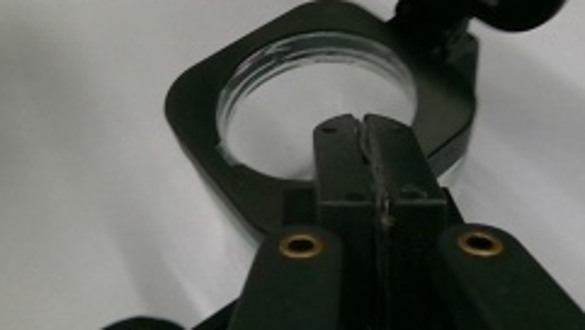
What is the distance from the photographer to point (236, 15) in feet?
0.994

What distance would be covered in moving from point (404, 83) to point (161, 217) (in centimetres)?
12.6

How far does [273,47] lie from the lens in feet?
0.541

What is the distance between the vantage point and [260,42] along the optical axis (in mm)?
165

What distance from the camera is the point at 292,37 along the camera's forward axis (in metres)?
0.165

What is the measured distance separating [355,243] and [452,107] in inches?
2.95

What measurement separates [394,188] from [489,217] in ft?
0.478

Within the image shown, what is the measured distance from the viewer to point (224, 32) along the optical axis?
0.969 feet

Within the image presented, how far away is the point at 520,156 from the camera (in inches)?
8.74

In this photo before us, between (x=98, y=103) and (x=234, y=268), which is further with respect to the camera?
(x=98, y=103)

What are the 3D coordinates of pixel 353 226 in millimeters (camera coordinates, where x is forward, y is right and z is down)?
(77, 9, 9)

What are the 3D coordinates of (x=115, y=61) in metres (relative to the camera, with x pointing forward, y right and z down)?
(0.292, -0.098, -0.057)

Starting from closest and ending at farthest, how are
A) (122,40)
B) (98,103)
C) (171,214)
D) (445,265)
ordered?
(445,265)
(171,214)
(98,103)
(122,40)

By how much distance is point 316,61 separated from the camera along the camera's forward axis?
0.567 feet

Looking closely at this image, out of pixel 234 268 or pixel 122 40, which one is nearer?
pixel 234 268

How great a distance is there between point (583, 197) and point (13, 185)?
0.249 metres

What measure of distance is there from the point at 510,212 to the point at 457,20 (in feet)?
0.301

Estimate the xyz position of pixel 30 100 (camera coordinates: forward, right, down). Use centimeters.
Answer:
(28.3, -13.9, -3.4)

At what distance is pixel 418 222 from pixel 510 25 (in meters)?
0.091

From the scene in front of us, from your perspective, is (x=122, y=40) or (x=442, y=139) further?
(x=122, y=40)

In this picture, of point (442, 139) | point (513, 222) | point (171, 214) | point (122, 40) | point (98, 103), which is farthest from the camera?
point (122, 40)

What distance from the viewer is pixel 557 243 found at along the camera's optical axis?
0.198 m

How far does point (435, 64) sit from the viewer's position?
0.487 ft
